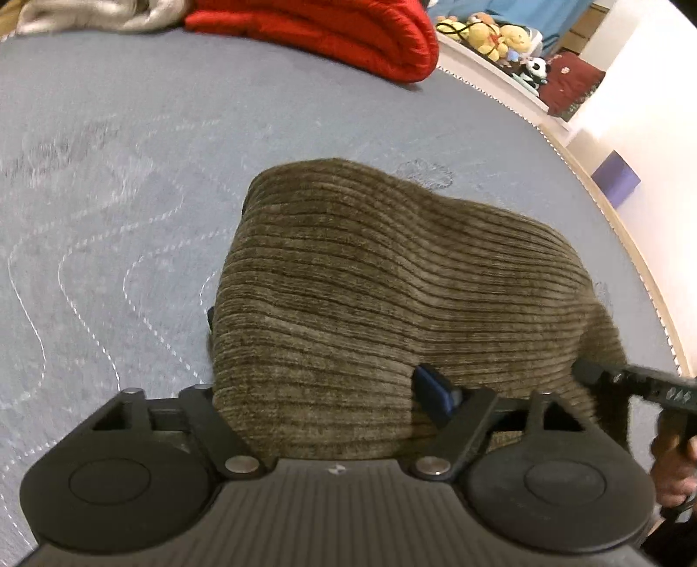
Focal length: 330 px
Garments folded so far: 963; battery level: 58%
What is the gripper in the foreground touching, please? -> A brown ribbed fabric item.
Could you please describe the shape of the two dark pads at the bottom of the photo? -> They are rounded, almost circular.
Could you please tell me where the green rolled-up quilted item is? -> The rolled-up quilted item is actually red, and it is at the top of the photo, on the grey surface.
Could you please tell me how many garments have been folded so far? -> 963 garments
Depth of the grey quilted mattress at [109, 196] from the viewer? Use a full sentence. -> Measured from the camera, the grey quilted mattress at [109, 196] is 7.6in away.
